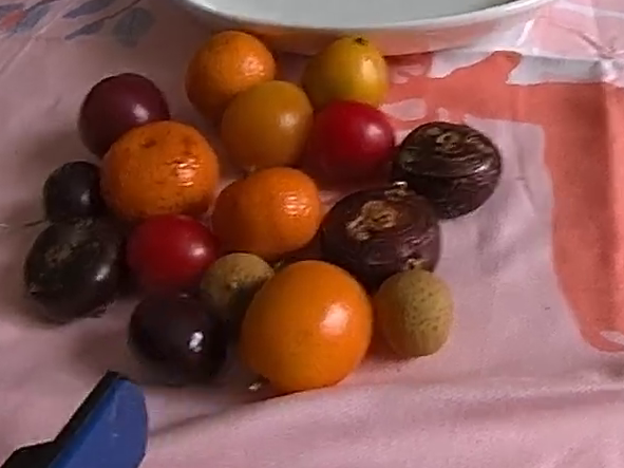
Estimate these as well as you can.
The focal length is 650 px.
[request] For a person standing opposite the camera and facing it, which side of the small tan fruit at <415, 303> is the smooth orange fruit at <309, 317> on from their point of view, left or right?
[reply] right
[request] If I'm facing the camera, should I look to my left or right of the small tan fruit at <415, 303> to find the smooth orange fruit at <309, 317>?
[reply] right
